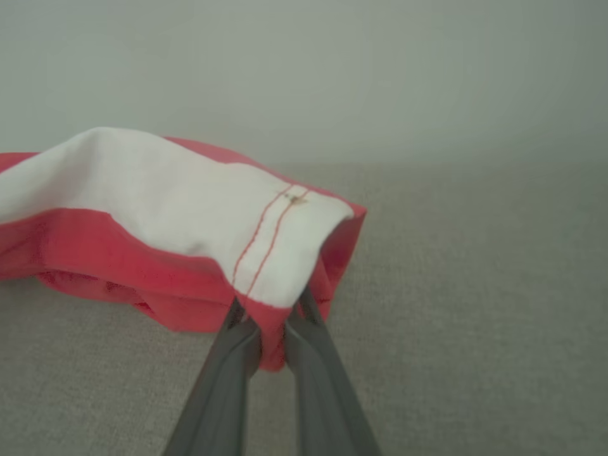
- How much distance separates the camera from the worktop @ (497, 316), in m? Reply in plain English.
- 0.16 m, roughly.
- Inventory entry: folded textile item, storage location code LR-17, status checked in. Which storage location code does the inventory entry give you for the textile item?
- LR-17
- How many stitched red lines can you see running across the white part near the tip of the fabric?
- Two lines
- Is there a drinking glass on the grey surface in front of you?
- No, there is no drinking glass on the surface.
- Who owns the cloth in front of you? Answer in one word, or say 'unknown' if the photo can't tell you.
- Unknown
